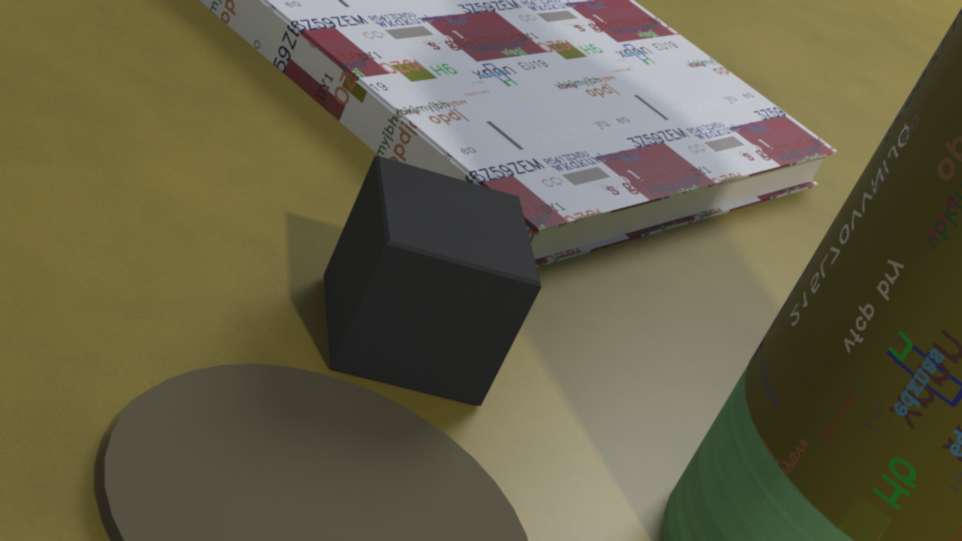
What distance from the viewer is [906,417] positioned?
0.33m

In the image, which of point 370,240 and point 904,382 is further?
point 370,240

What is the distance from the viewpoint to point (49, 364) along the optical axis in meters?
0.35

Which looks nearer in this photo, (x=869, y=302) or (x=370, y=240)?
(x=869, y=302)

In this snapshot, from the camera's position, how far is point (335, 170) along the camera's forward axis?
1.511ft

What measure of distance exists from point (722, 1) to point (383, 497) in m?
0.38

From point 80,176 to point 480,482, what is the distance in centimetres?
12.2

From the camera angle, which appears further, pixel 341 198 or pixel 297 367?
pixel 341 198

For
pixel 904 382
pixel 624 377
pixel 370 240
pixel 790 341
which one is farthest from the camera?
pixel 624 377

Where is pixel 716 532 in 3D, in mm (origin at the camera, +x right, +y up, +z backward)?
(49, -54, -365)

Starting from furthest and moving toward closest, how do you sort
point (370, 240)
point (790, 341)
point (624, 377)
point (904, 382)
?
point (624, 377)
point (370, 240)
point (790, 341)
point (904, 382)

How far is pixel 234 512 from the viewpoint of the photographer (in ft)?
1.09

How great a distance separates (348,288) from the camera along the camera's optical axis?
0.39 metres

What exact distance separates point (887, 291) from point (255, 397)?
0.13 m

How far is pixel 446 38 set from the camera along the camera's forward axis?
521 millimetres

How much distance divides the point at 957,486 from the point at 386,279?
0.409ft

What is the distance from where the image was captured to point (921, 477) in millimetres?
329

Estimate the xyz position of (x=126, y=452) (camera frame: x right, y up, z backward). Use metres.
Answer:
(-0.067, -0.034, -0.334)

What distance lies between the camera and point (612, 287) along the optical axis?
0.47 meters

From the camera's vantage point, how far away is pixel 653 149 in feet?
1.69

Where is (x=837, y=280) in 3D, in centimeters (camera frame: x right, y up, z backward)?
(6.9, -0.2, -34.3)

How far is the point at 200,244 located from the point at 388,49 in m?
0.11

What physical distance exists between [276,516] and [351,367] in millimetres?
59
